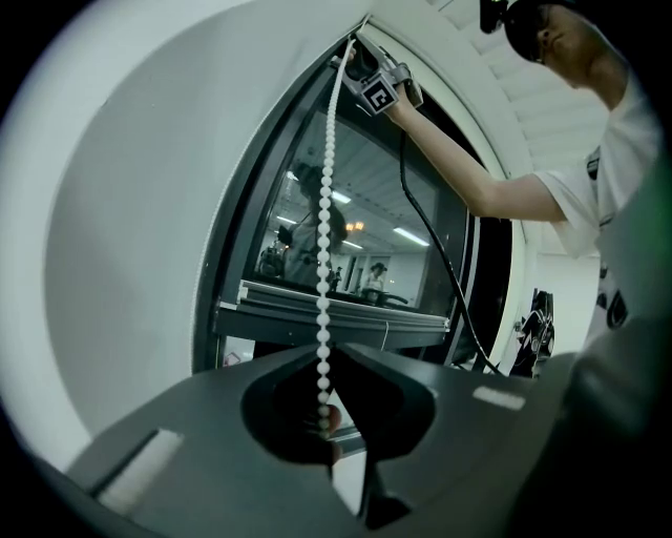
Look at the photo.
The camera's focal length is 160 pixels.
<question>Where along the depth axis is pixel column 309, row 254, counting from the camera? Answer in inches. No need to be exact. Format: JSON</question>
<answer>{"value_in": 13}</answer>
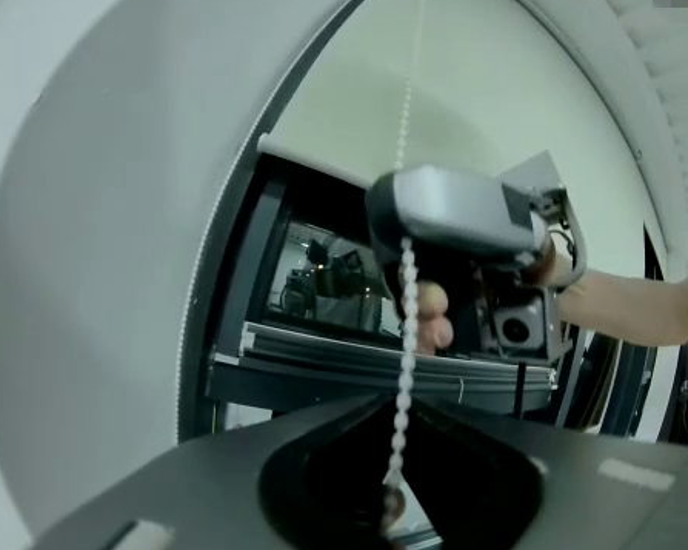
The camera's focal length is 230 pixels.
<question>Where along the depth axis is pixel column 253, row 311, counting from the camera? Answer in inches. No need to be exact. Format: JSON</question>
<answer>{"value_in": 12}</answer>
